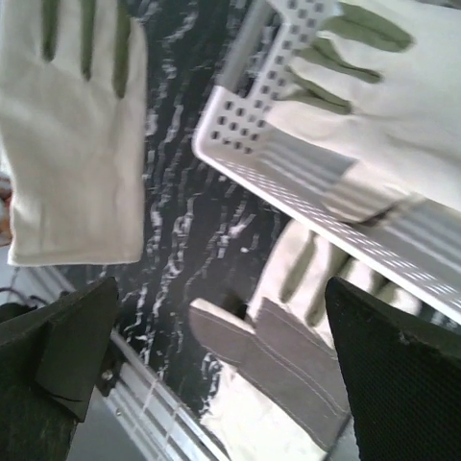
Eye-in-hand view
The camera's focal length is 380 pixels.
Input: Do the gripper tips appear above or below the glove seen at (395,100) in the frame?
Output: below
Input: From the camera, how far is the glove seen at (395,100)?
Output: 11.5 inches
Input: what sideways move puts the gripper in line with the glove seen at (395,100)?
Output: right: 5.2 inches
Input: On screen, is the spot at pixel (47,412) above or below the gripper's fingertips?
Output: below
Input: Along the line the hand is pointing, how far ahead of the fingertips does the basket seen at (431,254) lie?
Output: 3.5 inches
